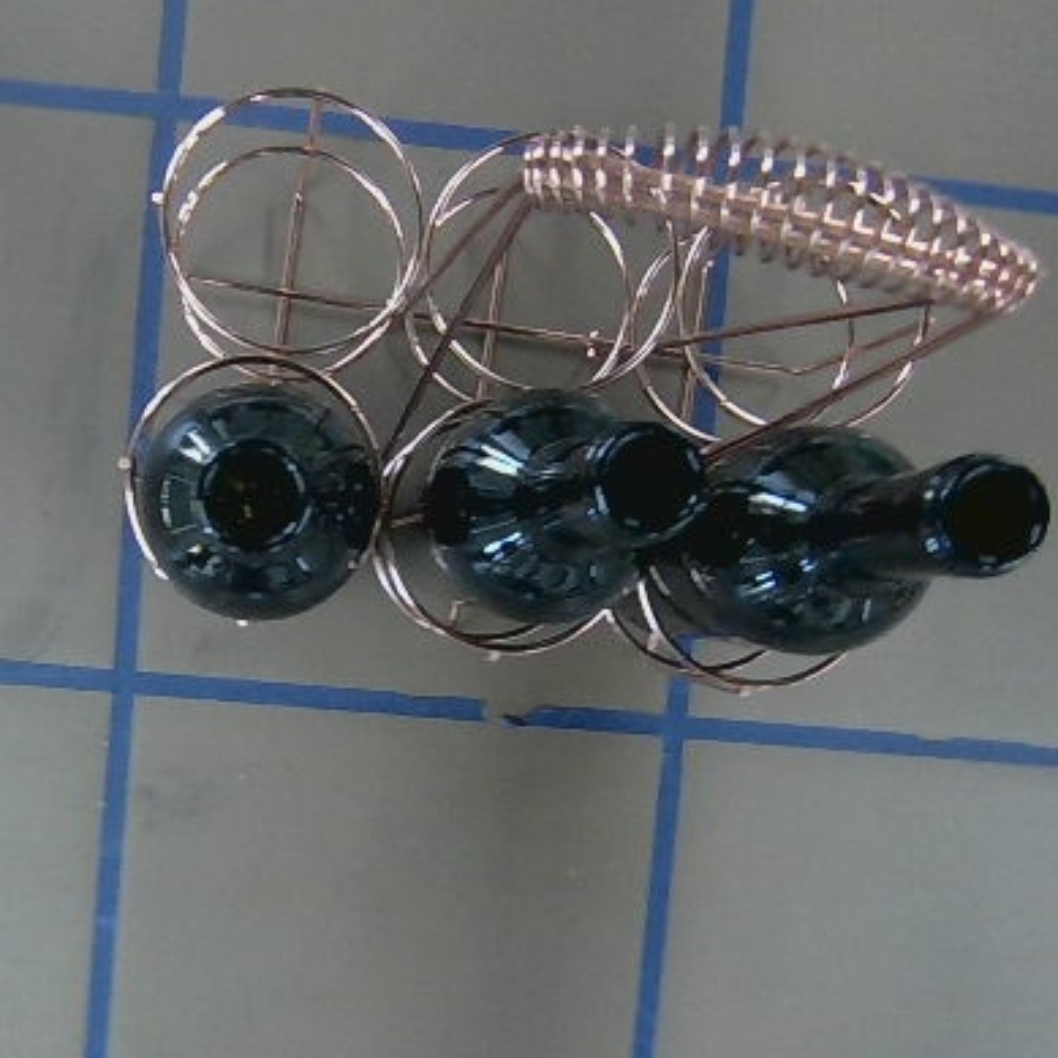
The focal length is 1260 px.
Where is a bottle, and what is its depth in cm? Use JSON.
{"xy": [553, 490], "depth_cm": 33.3}
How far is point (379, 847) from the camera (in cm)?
54.0
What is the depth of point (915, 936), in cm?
55.2
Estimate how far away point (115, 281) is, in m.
0.520
